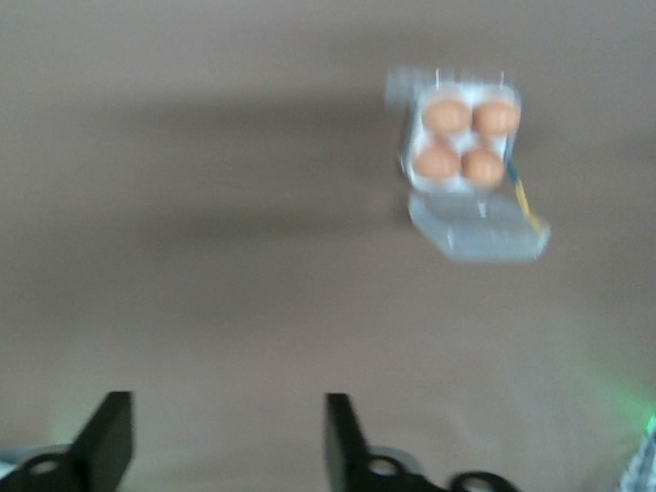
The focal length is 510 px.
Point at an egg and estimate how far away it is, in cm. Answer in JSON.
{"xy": [483, 168], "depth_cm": 47.8}
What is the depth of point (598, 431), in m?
0.756
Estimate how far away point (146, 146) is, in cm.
48.3
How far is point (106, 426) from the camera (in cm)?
13.4
